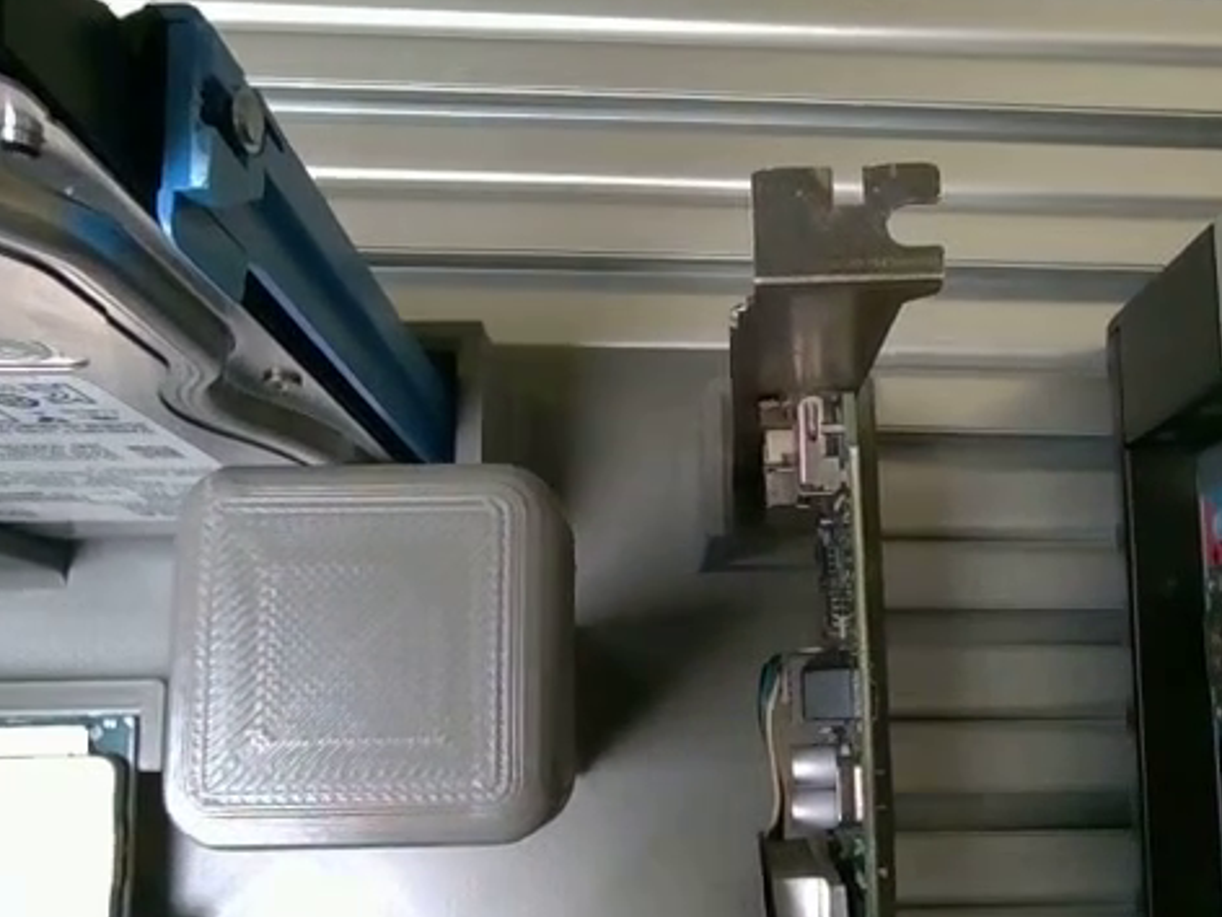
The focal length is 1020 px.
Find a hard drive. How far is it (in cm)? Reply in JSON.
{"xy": [32, 353], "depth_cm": 11.0}
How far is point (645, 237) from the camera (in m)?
0.235
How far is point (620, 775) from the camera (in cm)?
21.2
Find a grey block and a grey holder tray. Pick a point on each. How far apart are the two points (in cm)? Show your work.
Grey block: pixel (368, 643), depth ≈ 7.3 cm
Grey holder tray: pixel (627, 843), depth ≈ 21.0 cm
Gap in the image plane ≈ 4.8 cm
Depth gap = 21.0 - 7.3 = 13.7 cm
Distance = √(gap in the image plane² + depth gap²) = √(4.8² + 13.7²) = 14.5 cm
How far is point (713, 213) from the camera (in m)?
0.236
